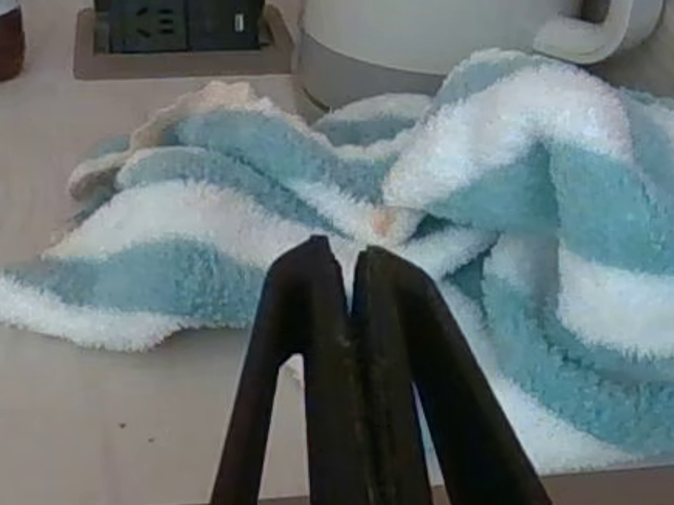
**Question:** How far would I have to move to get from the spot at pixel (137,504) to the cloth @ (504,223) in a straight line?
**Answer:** 148mm

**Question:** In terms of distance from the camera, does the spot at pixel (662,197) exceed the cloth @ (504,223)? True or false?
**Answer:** False

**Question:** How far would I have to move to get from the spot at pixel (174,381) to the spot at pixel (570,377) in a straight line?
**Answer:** 137mm

